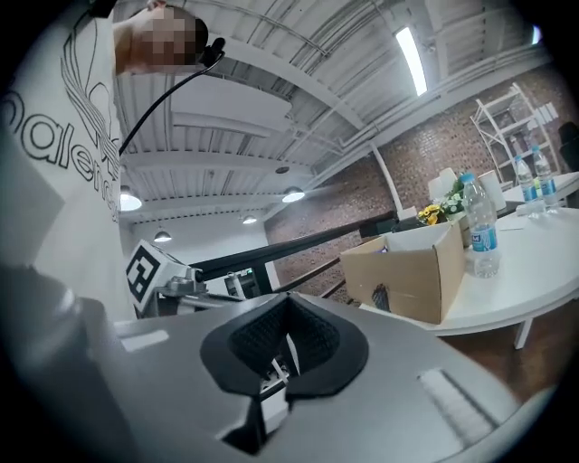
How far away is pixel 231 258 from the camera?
0.50 metres

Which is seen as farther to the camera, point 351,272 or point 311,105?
point 311,105

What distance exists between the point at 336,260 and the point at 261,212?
15.950 ft

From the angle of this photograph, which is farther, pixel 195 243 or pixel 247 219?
pixel 247 219

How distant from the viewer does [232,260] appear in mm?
495

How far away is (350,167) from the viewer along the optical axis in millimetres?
3086

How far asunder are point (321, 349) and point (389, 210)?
322.9 cm

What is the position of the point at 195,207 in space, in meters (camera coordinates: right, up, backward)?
(-2.696, 0.627, -3.430)

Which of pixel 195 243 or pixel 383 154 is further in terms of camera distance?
pixel 195 243

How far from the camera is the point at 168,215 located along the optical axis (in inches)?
126.63

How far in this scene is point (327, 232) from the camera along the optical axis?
36.85 inches

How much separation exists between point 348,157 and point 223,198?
343.7 cm

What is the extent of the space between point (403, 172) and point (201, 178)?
4.17 metres

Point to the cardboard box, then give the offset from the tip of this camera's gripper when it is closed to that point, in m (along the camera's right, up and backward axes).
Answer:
(408, 270), offset (0.187, -0.010, -0.059)

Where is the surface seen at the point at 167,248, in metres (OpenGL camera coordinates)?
(-3.611, -0.554, -3.221)

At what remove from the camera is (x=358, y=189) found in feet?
9.82

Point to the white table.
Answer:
(533, 280)

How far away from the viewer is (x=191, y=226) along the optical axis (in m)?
3.78

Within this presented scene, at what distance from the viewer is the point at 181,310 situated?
4.16 inches
